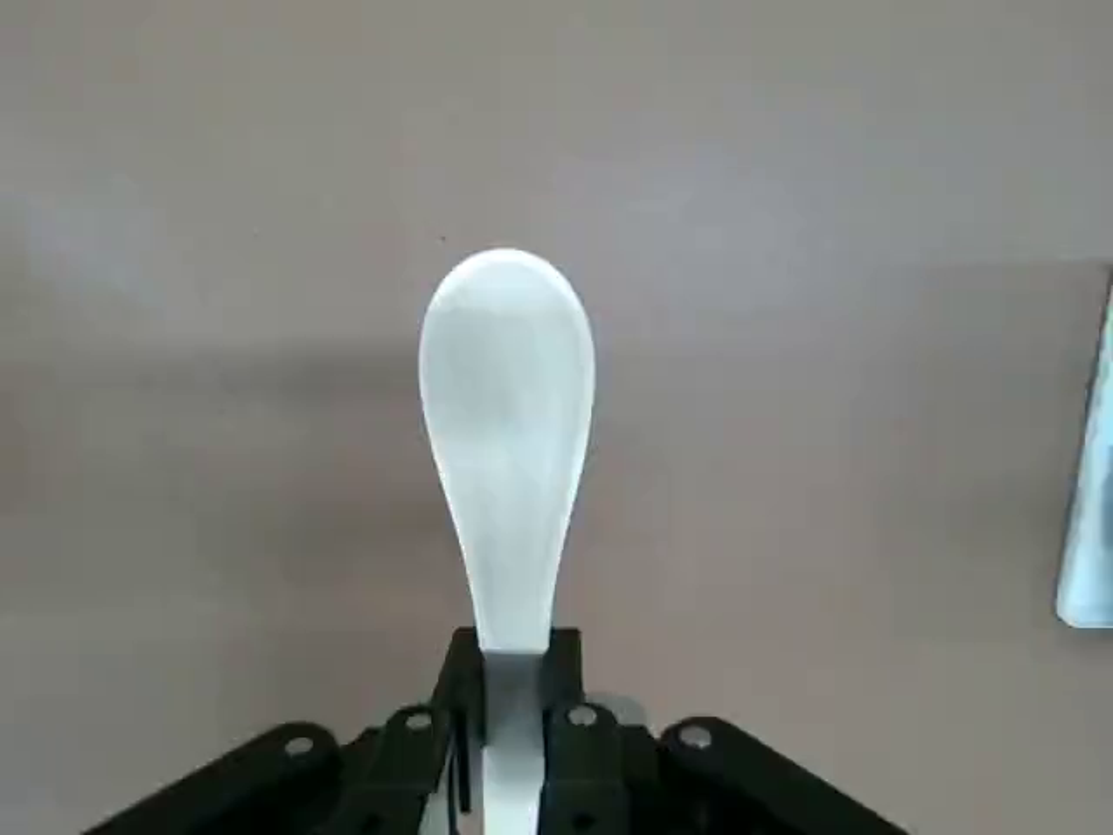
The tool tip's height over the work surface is 10.9 inches.
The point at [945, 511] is 0.0 inches above the work surface.
